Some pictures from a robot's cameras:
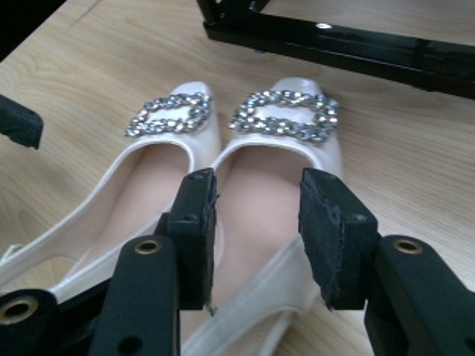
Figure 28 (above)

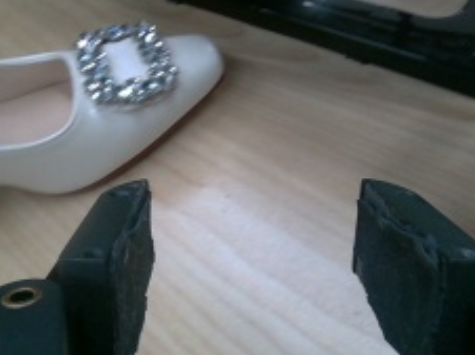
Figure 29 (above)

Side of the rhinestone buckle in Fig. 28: right.
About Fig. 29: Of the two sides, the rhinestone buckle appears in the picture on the left.
